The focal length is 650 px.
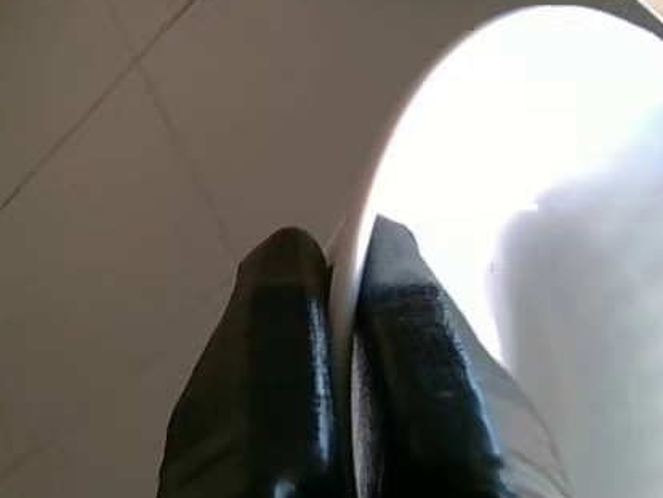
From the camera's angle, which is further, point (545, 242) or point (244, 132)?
point (244, 132)

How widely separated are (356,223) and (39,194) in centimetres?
45.5

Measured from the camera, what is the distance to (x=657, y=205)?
0.545ft

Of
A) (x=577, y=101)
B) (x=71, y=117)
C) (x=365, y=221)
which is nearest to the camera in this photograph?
(x=365, y=221)

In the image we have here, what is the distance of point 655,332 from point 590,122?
0.057 meters

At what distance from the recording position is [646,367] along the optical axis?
0.172 meters

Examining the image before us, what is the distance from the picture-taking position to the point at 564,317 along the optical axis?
17.0cm

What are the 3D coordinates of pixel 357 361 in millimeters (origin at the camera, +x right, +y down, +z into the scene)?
(3, 12, 74)

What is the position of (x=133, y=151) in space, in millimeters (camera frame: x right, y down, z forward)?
(-135, -66, 429)

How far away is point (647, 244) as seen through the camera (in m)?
0.169

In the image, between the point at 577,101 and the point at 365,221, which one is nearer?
the point at 365,221

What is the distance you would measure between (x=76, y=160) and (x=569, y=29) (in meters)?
0.401

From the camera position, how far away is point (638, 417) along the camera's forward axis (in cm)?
17.1

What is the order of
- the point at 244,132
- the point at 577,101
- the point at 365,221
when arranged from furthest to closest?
the point at 244,132, the point at 577,101, the point at 365,221

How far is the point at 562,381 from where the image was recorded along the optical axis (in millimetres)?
169

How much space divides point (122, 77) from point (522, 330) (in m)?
0.370

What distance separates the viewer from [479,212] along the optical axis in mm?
153

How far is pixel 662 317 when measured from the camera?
0.562 ft

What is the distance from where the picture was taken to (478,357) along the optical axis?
6.7cm

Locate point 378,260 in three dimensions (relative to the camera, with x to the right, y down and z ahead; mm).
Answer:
(5, 1, 77)

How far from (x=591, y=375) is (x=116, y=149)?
357mm

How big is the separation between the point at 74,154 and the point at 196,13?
0.453 ft
